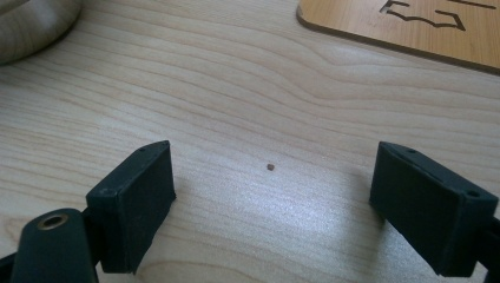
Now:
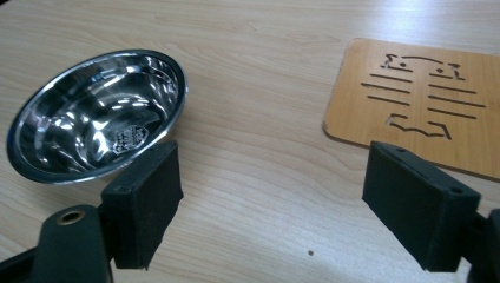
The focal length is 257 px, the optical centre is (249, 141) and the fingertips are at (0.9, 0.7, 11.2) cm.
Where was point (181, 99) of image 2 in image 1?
out of view
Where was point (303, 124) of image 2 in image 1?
[269, 10]
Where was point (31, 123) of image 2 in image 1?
out of view
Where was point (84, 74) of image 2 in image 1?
out of view
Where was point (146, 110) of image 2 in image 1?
out of view
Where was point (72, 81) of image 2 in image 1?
out of view
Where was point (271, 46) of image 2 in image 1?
out of view
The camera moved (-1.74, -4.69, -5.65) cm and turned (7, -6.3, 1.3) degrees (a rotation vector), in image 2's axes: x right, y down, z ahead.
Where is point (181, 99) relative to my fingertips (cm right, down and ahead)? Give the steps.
In image 1: out of view, so can't triangulate
Depth by eye ≈ 18.7 cm
Right of the camera = (x - centre x) * depth / focal length = (181 - 249) * 18.7 / 257 = -4.9 cm
Down from the camera = (y - centre y) * depth / focal length = (99 - 141) * 18.7 / 257 = -3.1 cm
Offset = (right, down, depth) - fingertips = (-4.9, -3.1, 18.7) - (0.9, 0.7, 11.2) = (-5.8, -3.8, 7.5) cm
Would closing now pinch that exact spot? no
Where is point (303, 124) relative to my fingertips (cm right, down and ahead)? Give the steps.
In image 1: (269, 10)
Lens distortion: small
Without the rotation = (269, 10) rotated by (-7, 6.3, -1.3) degrees = (293, 45)
Disparity in y = 45 - 124 = -79 px
Pixels from centre = 45 - 141 = -96 px
Depth = (focal length * move down - pixels from centre * move ahead) / disparity = (257 * (-4.69) - (-96) * (-5.65)) / (-79) = (-1205.33 - 542.4) / (-79) = -1747.73 / (-79) = 22.1 cm
Right of the camera = (x - centre x) * depth / focal length = (303 - 249) * 22.1 / 257 = 4.6 cm
Down from the camera = (y - centre y) * depth / focal length = (124 - 141) * 22.1 / 257 = -1.5 cm
Offset = (right, down, depth) - fingertips = (4.6, -1.5, 22.1) - (0.9, 0.7, 11.2) = (3.7, -2.2, 10.9) cm
Would closing now pinch that exact spot? no
